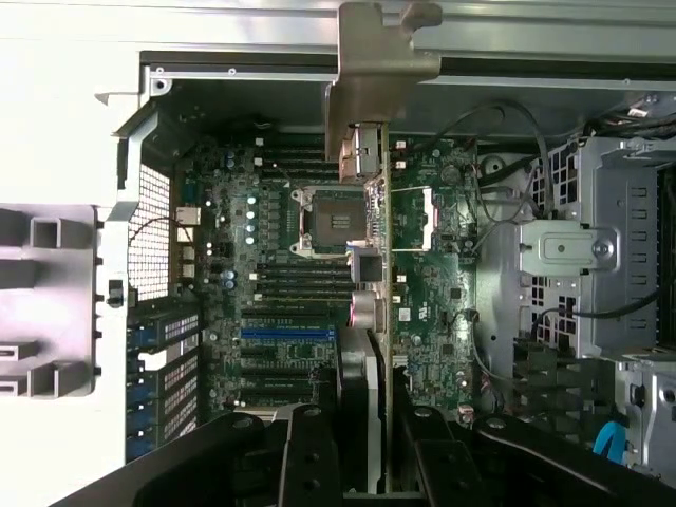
Looking at the metal drive cage at column 592, row 255 and the gpu at column 375, row 265, what sits nearer the lens is the gpu.
